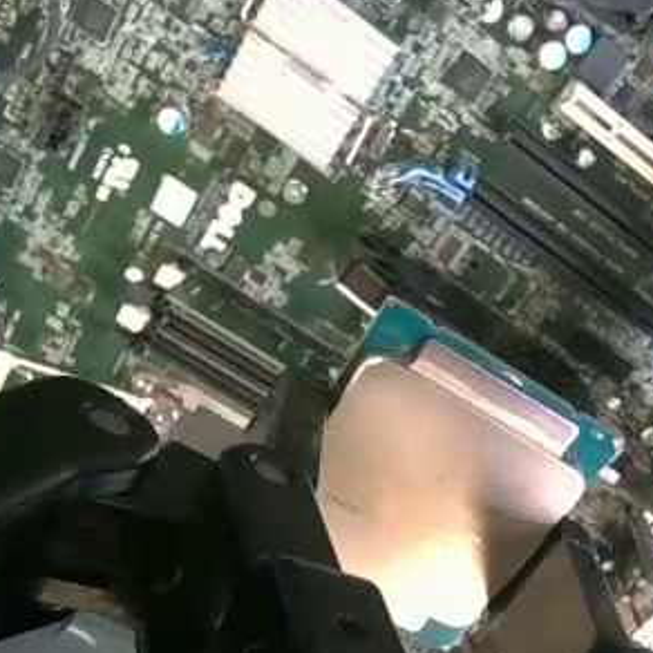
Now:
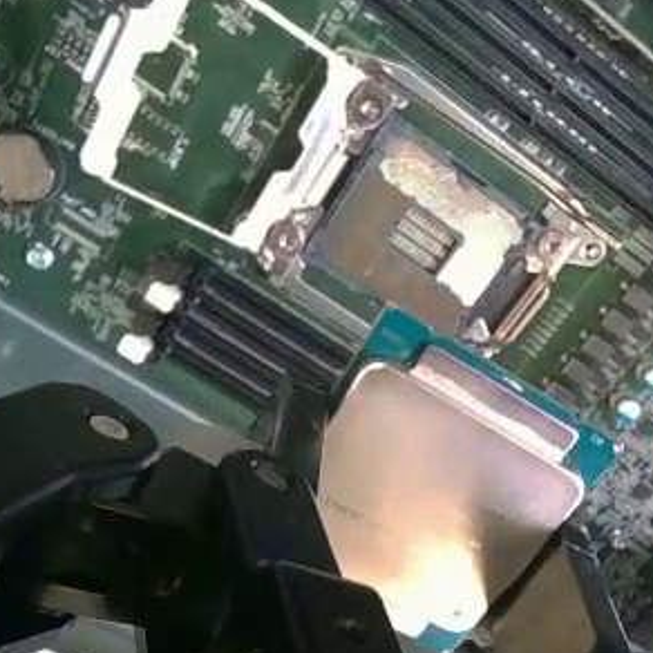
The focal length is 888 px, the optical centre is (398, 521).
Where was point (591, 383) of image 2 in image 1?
hidden
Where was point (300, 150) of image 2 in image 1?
hidden
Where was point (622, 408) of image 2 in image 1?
hidden
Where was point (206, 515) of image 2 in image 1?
on the gripper
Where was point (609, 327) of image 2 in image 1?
hidden
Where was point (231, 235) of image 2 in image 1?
hidden
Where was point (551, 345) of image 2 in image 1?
hidden
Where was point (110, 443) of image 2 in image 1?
on the gripper
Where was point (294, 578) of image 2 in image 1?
on the gripper
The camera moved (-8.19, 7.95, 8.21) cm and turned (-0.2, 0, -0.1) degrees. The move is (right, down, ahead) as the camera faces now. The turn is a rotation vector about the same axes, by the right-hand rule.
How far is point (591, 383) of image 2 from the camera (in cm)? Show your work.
Same point in image 1: hidden, so can't triangulate
Depth ≈ 30.8 cm
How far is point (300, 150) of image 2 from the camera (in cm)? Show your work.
Same point in image 1: hidden, so can't triangulate
Depth ≈ 26.0 cm
